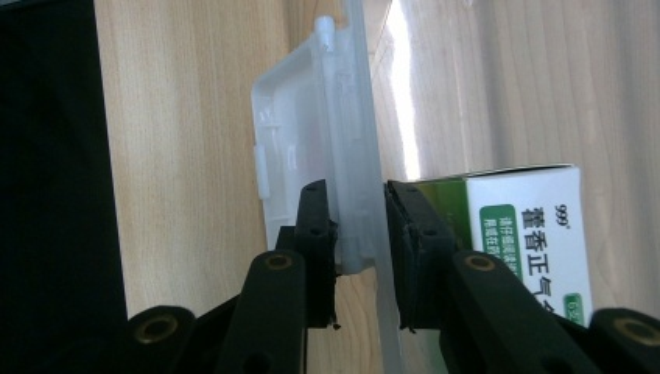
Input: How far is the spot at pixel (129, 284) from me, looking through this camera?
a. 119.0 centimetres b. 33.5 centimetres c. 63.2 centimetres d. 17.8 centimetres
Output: d.
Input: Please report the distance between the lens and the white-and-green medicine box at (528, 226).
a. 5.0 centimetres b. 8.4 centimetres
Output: b.
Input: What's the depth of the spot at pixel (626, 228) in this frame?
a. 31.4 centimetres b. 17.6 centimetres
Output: b.
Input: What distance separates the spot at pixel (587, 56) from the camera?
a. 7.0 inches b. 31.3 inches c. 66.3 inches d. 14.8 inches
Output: a.
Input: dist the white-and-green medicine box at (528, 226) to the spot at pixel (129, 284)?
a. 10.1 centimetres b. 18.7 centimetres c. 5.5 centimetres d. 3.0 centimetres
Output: b.
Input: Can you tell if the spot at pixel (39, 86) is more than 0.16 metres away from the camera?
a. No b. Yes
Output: b.
